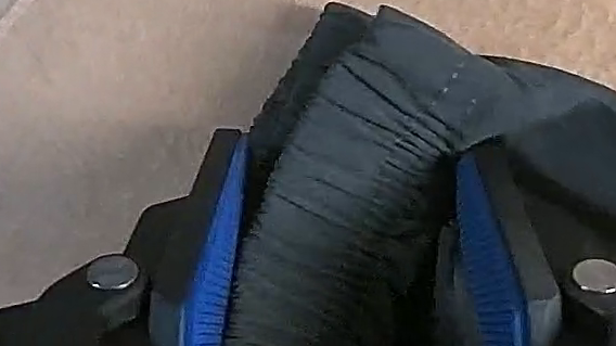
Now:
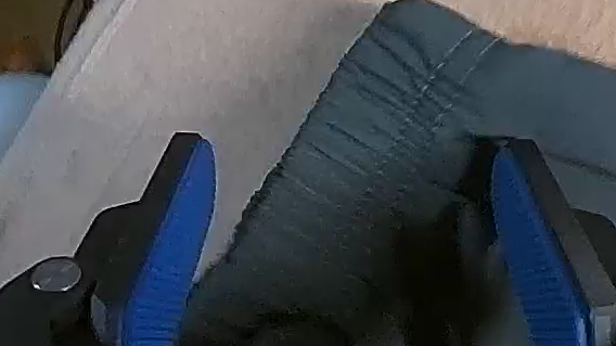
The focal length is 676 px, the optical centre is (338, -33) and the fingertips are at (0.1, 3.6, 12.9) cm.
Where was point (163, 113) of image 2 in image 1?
[63, 118]
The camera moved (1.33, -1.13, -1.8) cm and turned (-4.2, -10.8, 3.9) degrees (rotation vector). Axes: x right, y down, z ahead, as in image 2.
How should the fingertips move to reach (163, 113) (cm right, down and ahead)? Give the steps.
In image 1: (63, 118)
Lens distortion: too large to triangulate
Depth ≈ 15.8 cm
Right of the camera ≈ -4.3 cm
Down from the camera ≈ 3.6 cm
Offset = (right, down, depth) - fingertips = (-4.3, 3.6, 15.8) - (0.1, 3.6, 12.9) = (-4.4, 0.0, 2.9) cm
Between the fingers? no
